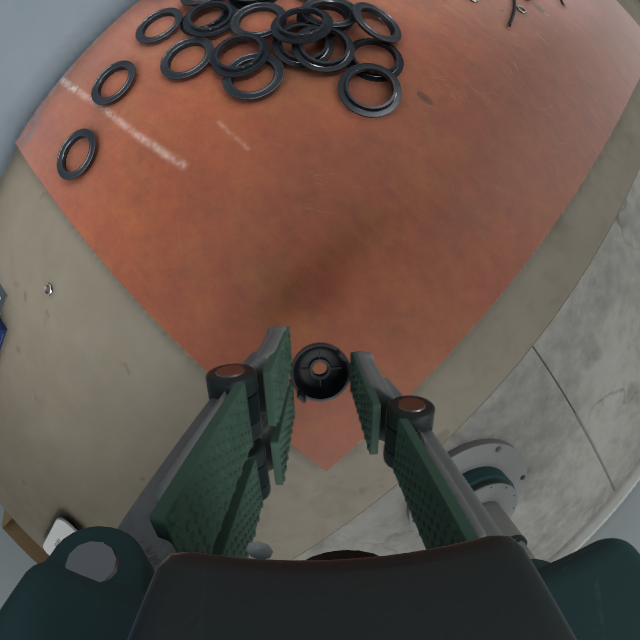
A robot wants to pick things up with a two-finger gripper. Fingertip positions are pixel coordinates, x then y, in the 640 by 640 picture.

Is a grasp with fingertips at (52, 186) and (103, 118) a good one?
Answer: Yes

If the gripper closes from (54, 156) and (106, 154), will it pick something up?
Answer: Yes

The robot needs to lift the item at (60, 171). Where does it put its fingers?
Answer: [[62, 188], [96, 121]]

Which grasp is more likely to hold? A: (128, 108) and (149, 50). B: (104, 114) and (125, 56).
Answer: B

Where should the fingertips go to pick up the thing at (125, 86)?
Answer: [[90, 111], [141, 57]]

